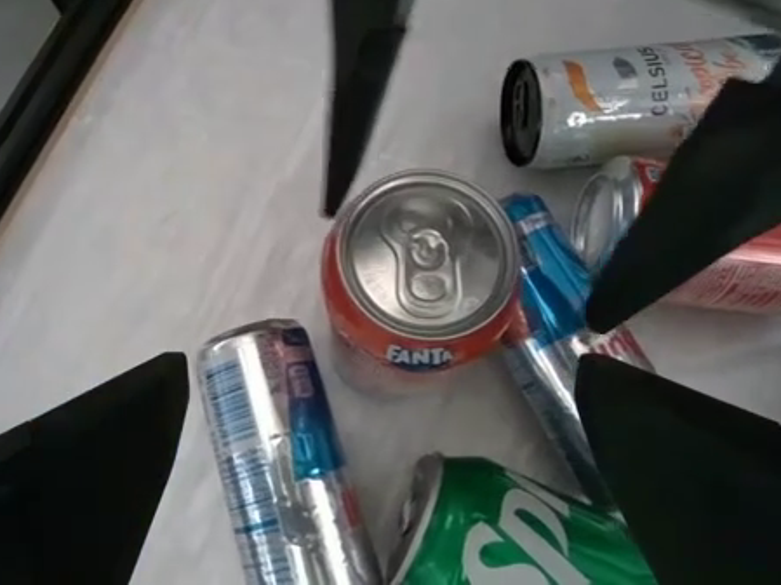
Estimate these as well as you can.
Q1. Lateral offset, tool tip to the red can at (420, 255)? [meters]
A1. right by 0.017 m

Q2. how much sideways and how much vertical for the gripper to target the silver can at (305, 544)
[meters]
A2. left by 0.018 m, down by 0.104 m

Q3. The green aluminium drink can at (498, 531): how do the jaws need to move on all three axes to get there? [meters]
A3. right by 0.050 m, down by 0.095 m, forward by 0.057 m

Q4. Along the approach axis only, how far from the fingertips to the silver can at (305, 544)? [meters]
A4. 0.061 m

Q5. how much further does the gripper need to advance to be level with the red can at (420, 255)
[meters]
A5. 0.059 m

